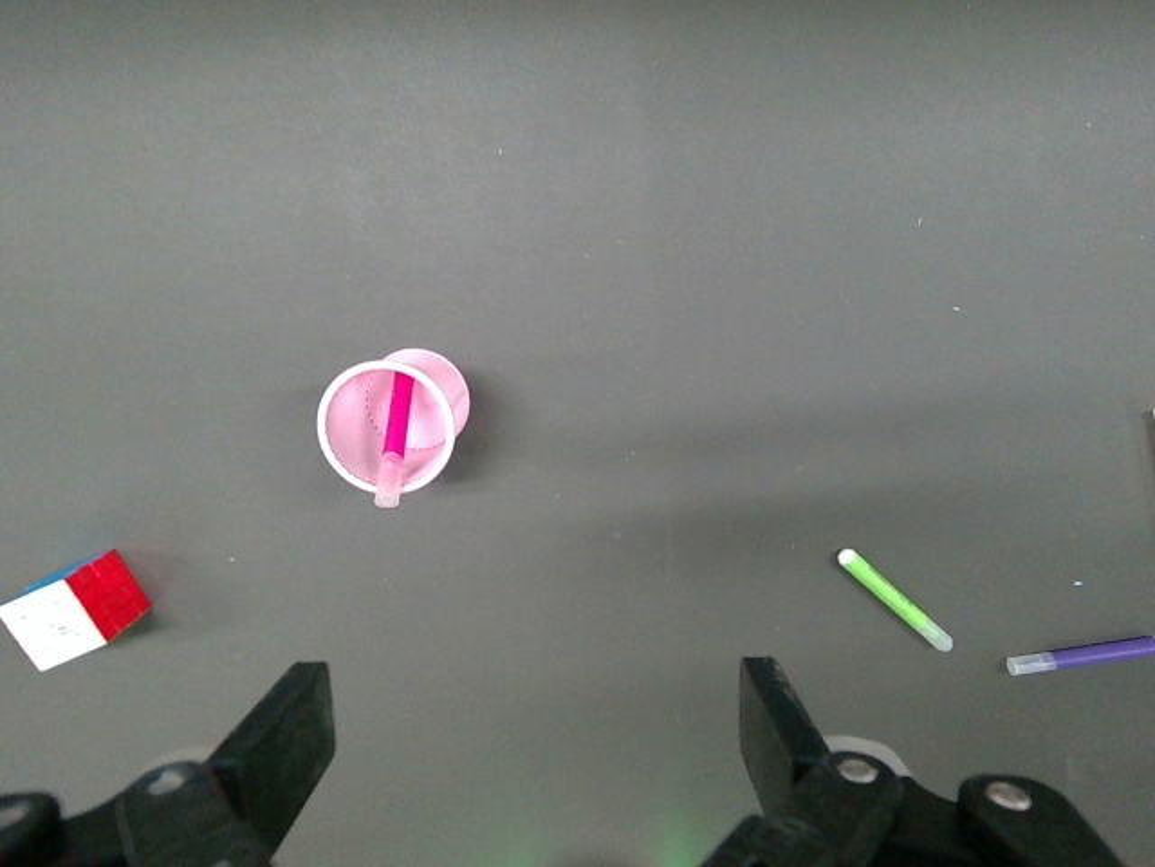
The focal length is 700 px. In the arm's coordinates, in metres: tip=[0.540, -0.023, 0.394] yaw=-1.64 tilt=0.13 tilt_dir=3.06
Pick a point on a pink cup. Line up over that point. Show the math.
Pink cup: at (354, 405)
Going straight down, the gripper lands at: (570, 412)
Error right in the image ~ -0.155 m
Error up in the image ~ 0.016 m
Image right, in the arm's axes = (cos(yaw), sin(yaw)) = (cos(-1.64), sin(-1.64)) = (-0.069, -0.998)
Image up, in the arm's axes = (-sin(yaw), cos(yaw)) = (0.998, -0.069)
Move = error right * image right + error up * image up = -0.155 * (-0.069, -0.998) + 0.016 * (0.998, -0.069) = (0.027, 0.154) m
Target = tip + move = (0.540, -0.023) + (0.027, 0.154) = (0.567, 0.131) m
Length of the move = sqrt(0.027**2 + 0.154**2) = 0.156 m
Lined up already (within 0.02 m)? 0.156 >= 0.02, so no
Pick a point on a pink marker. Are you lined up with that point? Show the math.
Pink marker: at (390, 465)
Going straight down, the gripper lands at: (570, 412)
Error right in the image ~ -0.118 m
Error up in the image ~ -0.016 m
Image right, in the arm's axes = (cos(yaw), sin(yaw)) = (cos(-1.64), sin(-1.64)) = (-0.069, -0.998)
Image up, in the arm's axes = (-sin(yaw), cos(yaw)) = (0.998, -0.069)
Move = error right * image right + error up * image up = -0.118 * (-0.069, -0.998) + (-0.016) * (0.998, -0.069) = (-0.008, 0.119) m
Target = tip + move = (0.540, -0.023) + (-0.008, 0.119) = (0.532, 0.096) m
Length of the move = sqrt((-0.008)**2 + 0.119**2) = 0.119 m
Lined up (within 0.02 m)? 0.119 >= 0.02, so no
